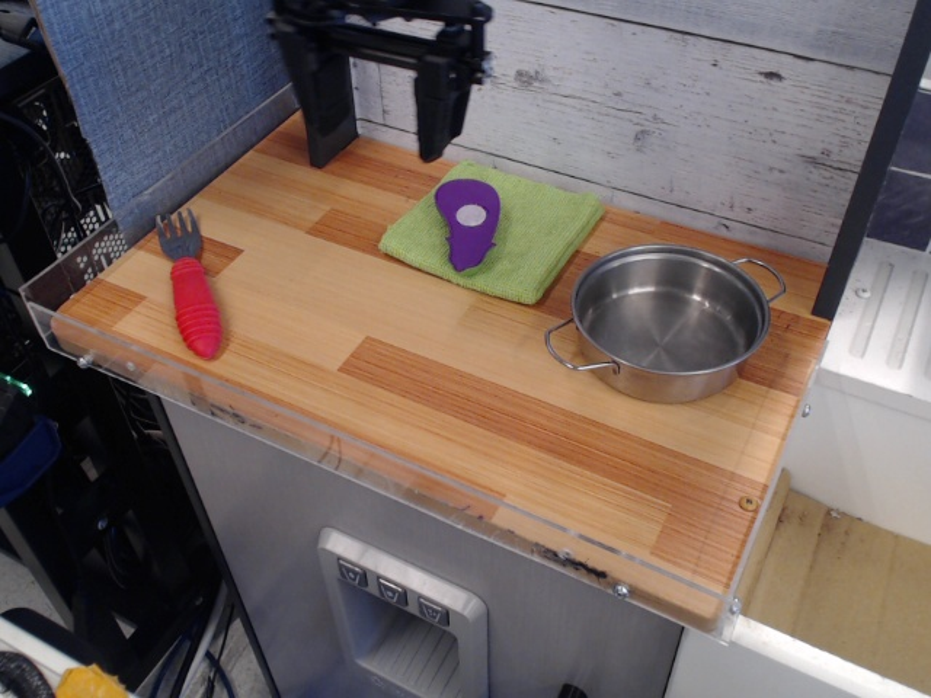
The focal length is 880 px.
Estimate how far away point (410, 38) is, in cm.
36.7
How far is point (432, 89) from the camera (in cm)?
35.7
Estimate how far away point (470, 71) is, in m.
0.356
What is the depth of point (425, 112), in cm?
36.7
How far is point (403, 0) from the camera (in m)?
0.351
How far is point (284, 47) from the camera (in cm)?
37.5
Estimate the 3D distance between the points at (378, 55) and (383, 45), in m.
0.006
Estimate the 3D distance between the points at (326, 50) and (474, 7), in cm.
7.2
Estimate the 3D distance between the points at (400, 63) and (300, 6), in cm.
5.1
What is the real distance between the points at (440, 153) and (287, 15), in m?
0.086
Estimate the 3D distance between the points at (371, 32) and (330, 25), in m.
0.019
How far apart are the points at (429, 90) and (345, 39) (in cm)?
4.6
